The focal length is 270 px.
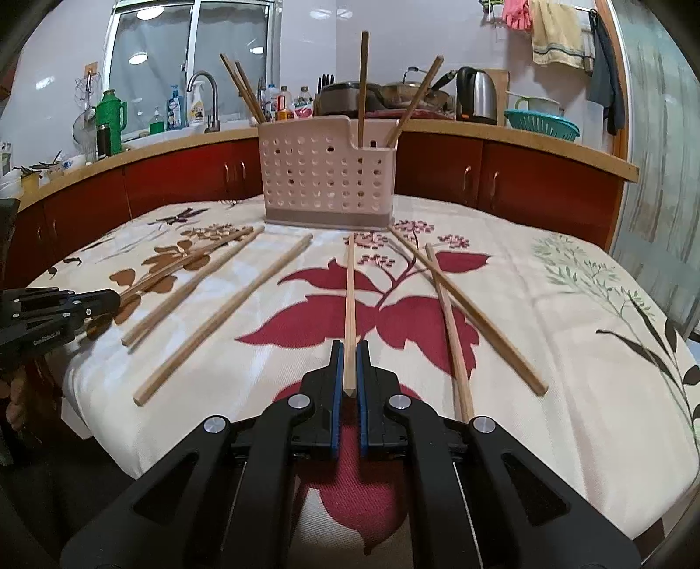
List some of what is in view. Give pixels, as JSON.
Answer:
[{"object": "chopstick", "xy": [350, 298]}]

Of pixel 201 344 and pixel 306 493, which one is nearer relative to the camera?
pixel 306 493

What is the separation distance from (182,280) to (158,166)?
72.5 centimetres

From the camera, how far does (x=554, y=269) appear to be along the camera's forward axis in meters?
0.25

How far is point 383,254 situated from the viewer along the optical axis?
0.28 metres

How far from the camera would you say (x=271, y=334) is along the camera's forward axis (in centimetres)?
17.0

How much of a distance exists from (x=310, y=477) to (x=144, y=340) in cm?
15.7

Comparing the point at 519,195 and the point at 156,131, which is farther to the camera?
the point at 156,131

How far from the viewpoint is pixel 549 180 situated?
1.568 feet

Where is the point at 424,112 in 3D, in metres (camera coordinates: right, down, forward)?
(0.275, -0.632, 0.837)

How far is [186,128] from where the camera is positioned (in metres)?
1.06

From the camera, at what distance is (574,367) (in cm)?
12.9

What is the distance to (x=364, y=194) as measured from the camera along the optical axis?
320 mm

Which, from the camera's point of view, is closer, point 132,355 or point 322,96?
point 132,355

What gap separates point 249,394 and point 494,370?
140 mm

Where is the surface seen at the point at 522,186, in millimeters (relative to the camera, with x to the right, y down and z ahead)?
(426, -238, 540)

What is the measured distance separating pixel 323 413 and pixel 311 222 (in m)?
0.30

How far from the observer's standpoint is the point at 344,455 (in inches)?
3.93
